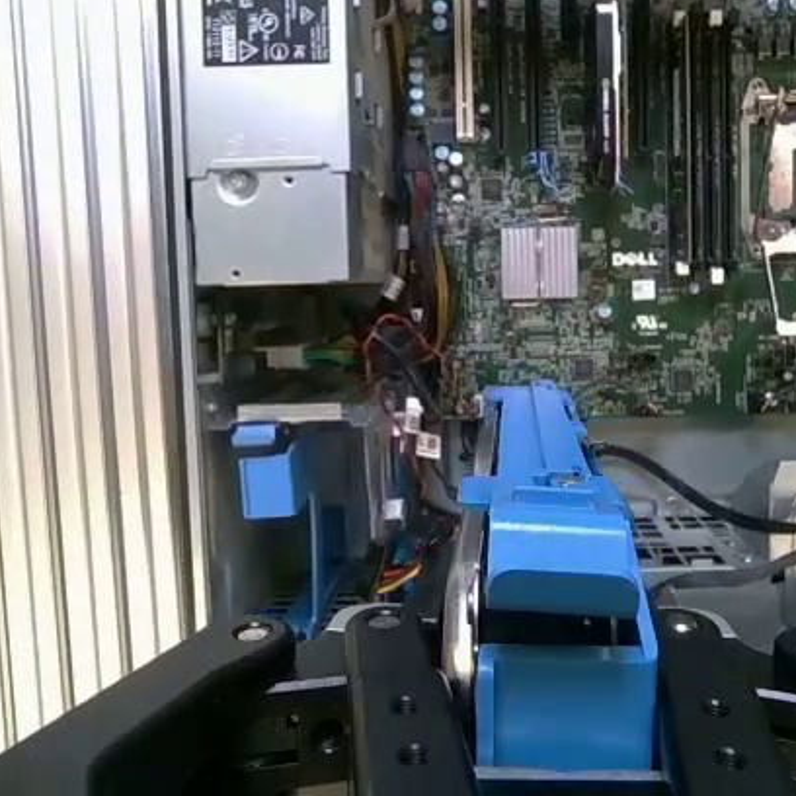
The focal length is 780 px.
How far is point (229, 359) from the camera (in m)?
0.34
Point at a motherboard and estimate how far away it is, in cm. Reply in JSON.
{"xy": [693, 133], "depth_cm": 44.4}
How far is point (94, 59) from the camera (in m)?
0.47
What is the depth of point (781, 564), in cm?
34.7
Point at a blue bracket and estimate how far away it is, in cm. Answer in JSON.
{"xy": [555, 707], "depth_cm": 9.8}
